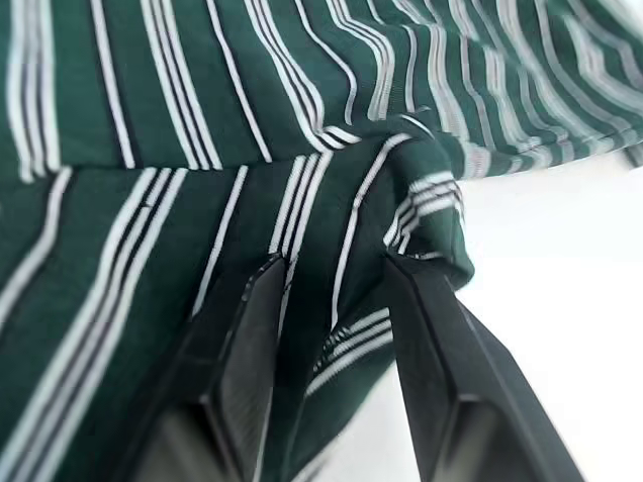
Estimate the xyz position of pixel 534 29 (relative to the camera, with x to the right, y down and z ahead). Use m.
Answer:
(0.129, -0.128, 0.189)

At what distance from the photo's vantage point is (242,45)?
0.118 m

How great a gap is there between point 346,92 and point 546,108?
0.444 feet

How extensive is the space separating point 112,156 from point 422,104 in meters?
0.128

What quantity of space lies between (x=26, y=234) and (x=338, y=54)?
129 mm

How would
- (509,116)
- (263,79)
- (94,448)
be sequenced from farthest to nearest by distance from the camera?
(509,116) > (263,79) > (94,448)

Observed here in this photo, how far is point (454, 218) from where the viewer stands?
0.105 metres

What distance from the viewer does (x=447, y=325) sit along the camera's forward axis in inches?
2.35

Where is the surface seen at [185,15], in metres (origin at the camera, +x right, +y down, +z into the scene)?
(-0.048, -0.079, 0.112)

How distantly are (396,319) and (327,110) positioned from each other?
0.086 metres

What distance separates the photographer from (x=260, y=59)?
0.392 feet

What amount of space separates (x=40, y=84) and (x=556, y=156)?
8.96 inches

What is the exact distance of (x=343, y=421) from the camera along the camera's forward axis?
9.1 centimetres

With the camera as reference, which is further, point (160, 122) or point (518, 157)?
point (518, 157)

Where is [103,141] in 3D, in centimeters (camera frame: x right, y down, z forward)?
(-6.7, -3.1, 9.7)

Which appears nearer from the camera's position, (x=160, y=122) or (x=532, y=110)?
(x=160, y=122)

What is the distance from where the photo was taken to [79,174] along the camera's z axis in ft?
0.312

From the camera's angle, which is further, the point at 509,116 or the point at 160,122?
the point at 509,116

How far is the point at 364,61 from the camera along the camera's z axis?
137 millimetres

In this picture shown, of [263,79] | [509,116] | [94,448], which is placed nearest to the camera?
[94,448]

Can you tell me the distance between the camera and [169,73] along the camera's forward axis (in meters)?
0.107

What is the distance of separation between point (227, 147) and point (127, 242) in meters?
0.043

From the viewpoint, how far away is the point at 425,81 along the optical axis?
154 mm
